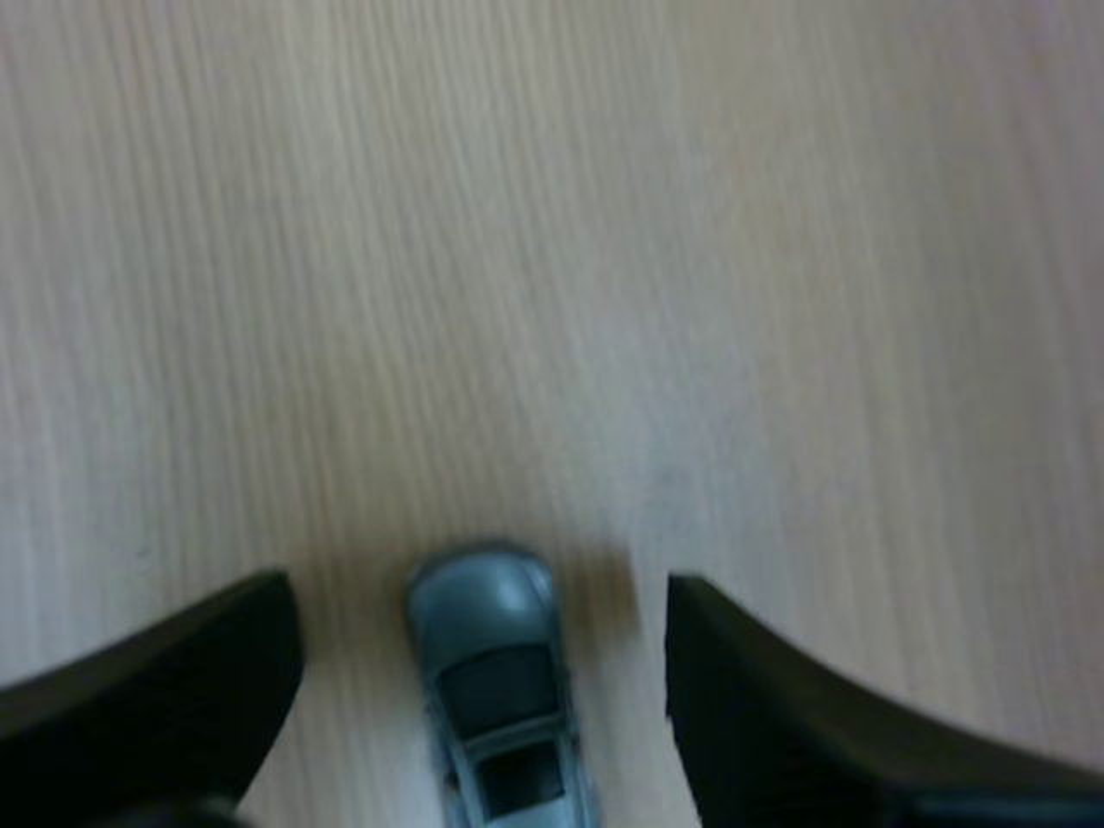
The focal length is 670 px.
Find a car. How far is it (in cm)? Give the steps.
Pixel: (492, 675)
Edges: (427, 706), (567, 678)
Span in pixels = sqrt((567 - 427)^2 + (706 - 678)^2) = 143 px
Real span: about 2.3 cm
Depth = focal length * real span / span in pixels = 670 * 2.3 / 143 = 10.8 cm
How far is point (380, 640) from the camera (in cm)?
12.3
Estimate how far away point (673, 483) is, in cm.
13.6
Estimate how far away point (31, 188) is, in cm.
11.6
